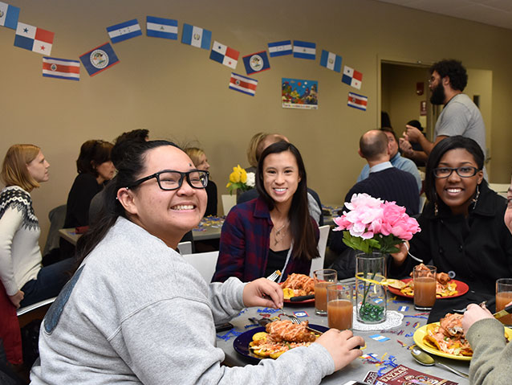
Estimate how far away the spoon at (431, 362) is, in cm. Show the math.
Opposite edges: (410, 347), (466, 378)
Real size across the view ≈ 17.0 cm
Apparent size = √((466 − 410)² + (378 − 347)²) = 64 px
Focal length ≈ 540 px
Distance from the camera = focal length × real size / apparent size = 540 × 17.0 / 64 = 143.4 cm
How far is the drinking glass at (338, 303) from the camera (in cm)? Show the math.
Opposite edges: (340, 282), (340, 330)
Real size across the view ≈ 14.6 cm
Apparent size = 330 − 282 = 48 px
Distance from the camera = focal length × real size / apparent size = 540 × 14.6 / 48 = 164.2 cm
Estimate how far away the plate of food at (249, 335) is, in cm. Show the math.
Opposite edges: (243, 361), (322, 325)
Real size across the view ≈ 24.2 cm
Apparent size = √((322 − 243)² + (361 − 325)²) = 87 px
Distance from the camera = focal length × real size / apparent size = 540 × 24.2 / 87 = 150.2 cm
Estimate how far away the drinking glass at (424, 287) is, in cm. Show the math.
Opposite edges: (423, 264), (425, 310)
Real size across the view ≈ 16.4 cm
Apparent size = √((425 − 423)² + (310 − 264)²) = 46 px
Distance from the camera = focal length × real size / apparent size = 540 × 16.4 / 46 = 192.5 cm
